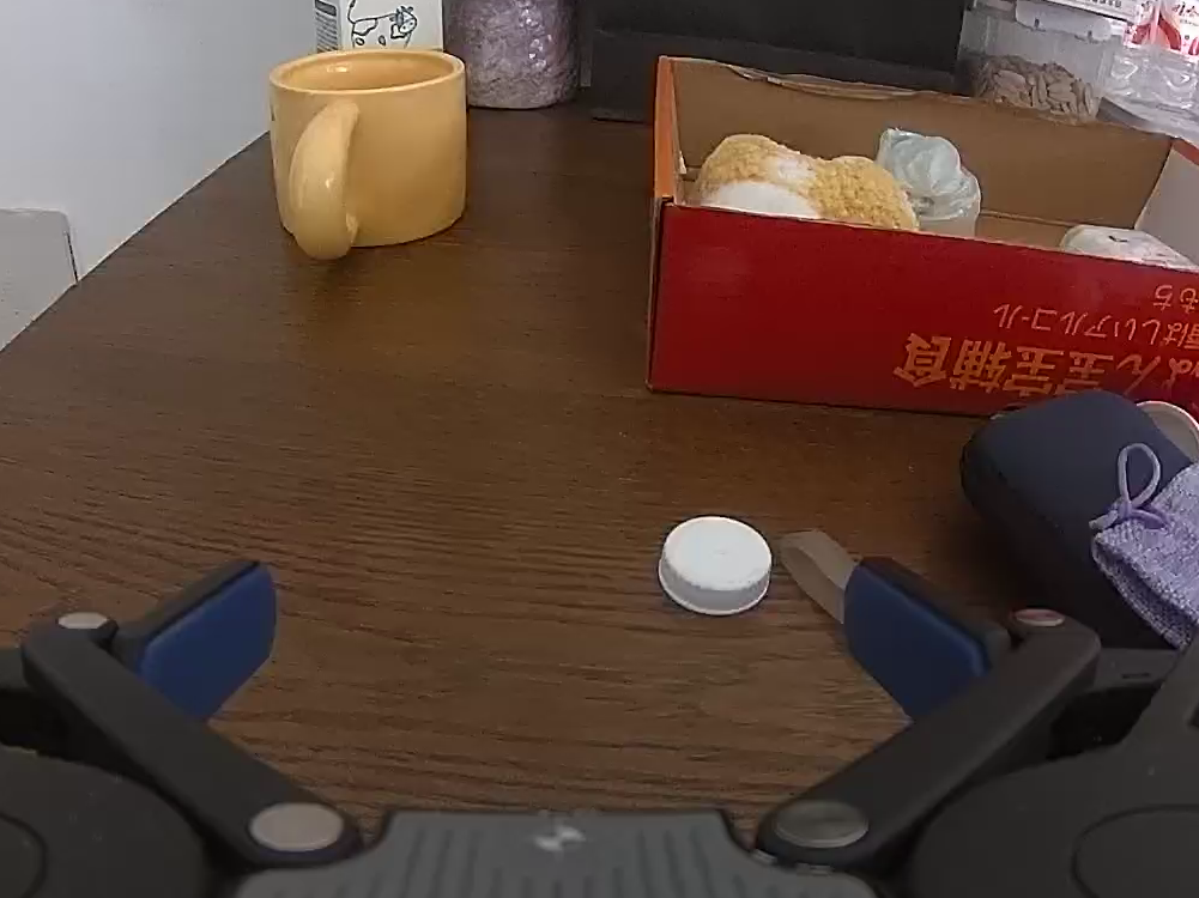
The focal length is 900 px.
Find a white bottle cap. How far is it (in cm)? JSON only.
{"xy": [712, 565], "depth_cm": 22.6}
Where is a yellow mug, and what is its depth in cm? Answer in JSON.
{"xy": [362, 163], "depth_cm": 38.7}
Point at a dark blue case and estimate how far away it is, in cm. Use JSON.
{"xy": [1059, 481], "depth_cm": 21.5}
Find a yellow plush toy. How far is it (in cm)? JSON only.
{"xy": [799, 176], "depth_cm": 36.1}
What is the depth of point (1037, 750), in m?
0.074
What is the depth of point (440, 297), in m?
0.372
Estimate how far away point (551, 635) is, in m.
0.217
